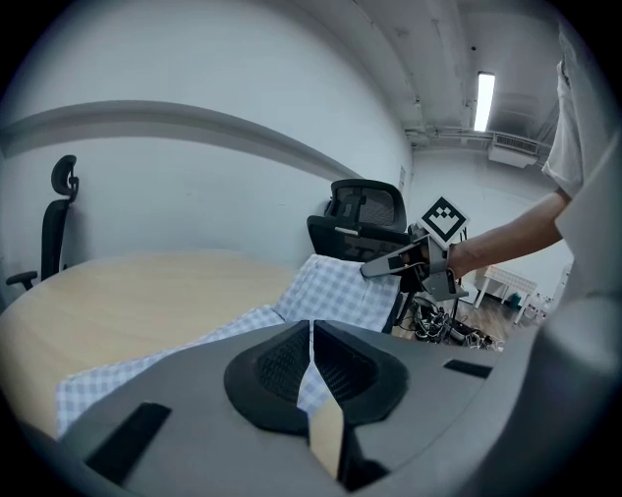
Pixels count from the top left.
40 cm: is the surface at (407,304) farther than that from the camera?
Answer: Yep
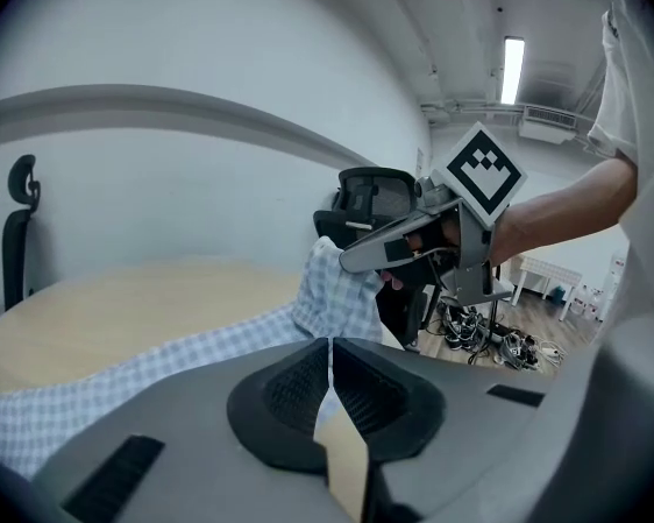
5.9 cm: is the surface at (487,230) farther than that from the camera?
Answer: Yep
